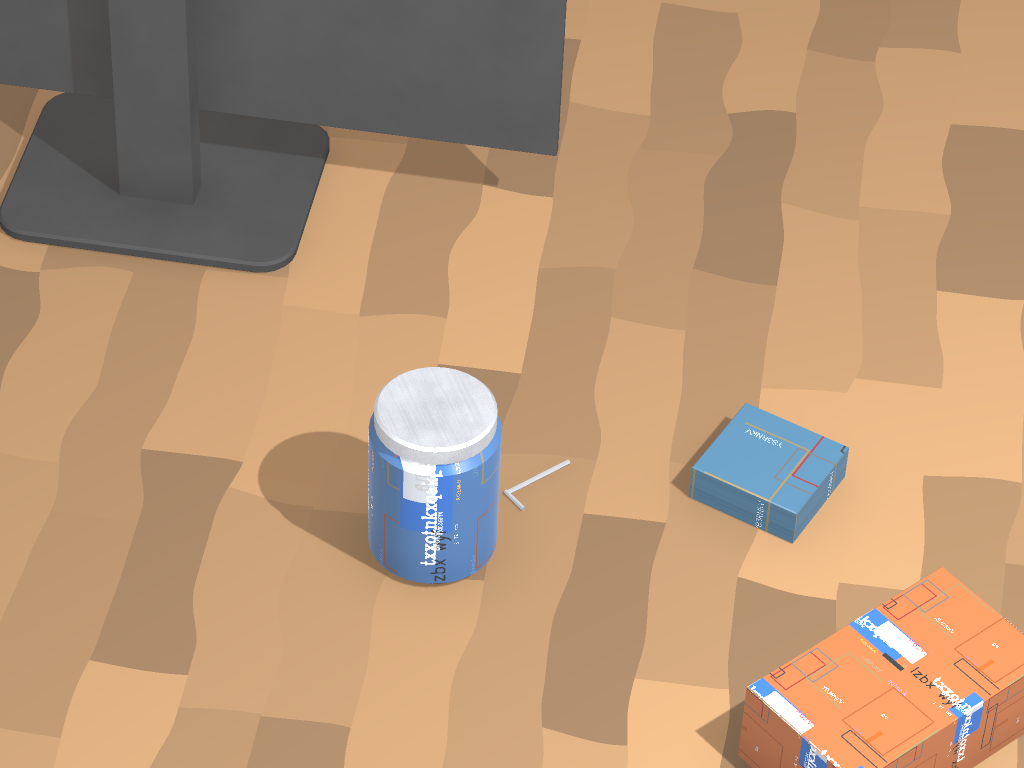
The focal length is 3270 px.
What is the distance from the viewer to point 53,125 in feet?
8.03

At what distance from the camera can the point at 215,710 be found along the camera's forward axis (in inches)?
80.56

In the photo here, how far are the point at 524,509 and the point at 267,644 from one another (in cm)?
20.7

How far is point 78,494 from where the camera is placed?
2.18m

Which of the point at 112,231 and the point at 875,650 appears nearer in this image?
the point at 875,650

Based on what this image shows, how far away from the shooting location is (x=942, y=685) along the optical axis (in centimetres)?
199.6

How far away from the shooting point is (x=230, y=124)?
245.5cm

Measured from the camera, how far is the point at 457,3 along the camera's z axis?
2.26 metres

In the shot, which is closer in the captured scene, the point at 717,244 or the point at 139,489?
the point at 139,489

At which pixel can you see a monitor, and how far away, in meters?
(252,110), 2.351 meters

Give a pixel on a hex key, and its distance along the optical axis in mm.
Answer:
(531, 481), 2201 mm

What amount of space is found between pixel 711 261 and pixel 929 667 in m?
0.47

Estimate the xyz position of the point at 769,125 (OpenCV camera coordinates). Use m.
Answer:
(0.196, -0.197, 2.493)

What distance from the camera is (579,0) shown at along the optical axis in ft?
8.53

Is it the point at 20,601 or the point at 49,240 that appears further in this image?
the point at 49,240

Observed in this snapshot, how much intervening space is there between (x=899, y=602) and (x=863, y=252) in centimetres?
41.5

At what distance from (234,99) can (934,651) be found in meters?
0.68

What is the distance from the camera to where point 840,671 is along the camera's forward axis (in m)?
2.00

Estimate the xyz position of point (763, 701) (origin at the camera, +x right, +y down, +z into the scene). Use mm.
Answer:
(152, 192, 1982)
